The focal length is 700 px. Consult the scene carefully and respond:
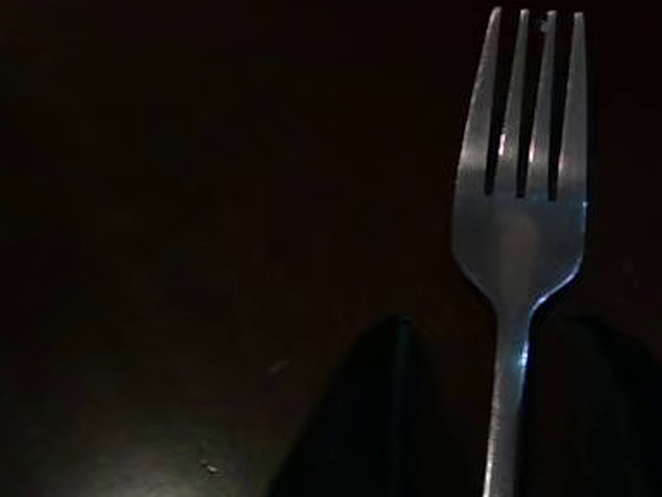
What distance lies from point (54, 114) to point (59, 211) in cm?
2.1

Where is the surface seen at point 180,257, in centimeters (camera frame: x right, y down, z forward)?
(-2.5, 0.2, 11.9)

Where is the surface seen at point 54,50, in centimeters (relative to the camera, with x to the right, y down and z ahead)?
(-5.3, -3.9, 14.3)

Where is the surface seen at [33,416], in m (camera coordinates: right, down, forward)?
(-0.045, 0.026, 0.112)

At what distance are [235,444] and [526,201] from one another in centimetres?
5.7

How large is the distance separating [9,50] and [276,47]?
0.053 meters

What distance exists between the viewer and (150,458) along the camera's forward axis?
106 millimetres

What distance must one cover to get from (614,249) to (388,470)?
0.054 metres

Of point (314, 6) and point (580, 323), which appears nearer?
point (580, 323)

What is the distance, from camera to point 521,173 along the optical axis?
0.106 metres

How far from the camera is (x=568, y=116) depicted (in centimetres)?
10.7

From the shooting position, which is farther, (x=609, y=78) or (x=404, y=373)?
(x=609, y=78)

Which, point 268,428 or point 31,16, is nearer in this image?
point 268,428

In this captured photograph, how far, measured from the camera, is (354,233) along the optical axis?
0.383ft

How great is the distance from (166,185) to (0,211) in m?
0.029

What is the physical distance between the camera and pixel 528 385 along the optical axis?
0.094 meters

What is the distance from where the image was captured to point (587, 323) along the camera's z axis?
0.096 metres

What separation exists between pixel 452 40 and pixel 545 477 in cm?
8.1

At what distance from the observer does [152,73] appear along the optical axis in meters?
0.137

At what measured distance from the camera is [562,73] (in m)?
0.111

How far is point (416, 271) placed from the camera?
3.98 inches
